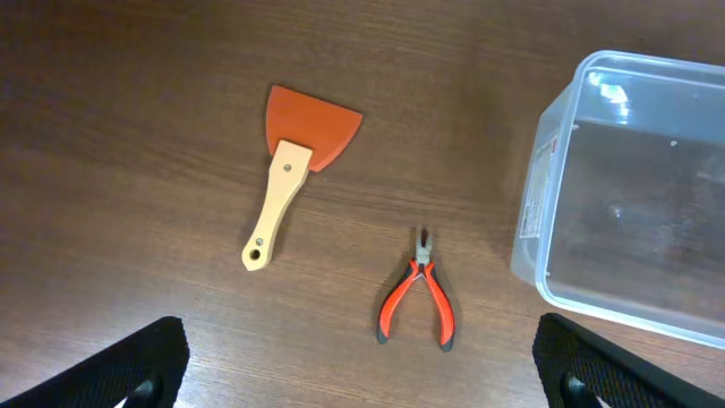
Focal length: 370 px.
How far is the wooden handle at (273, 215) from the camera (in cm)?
35.6
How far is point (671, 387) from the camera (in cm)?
5.9
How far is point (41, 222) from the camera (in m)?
0.39
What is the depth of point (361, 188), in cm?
36.5
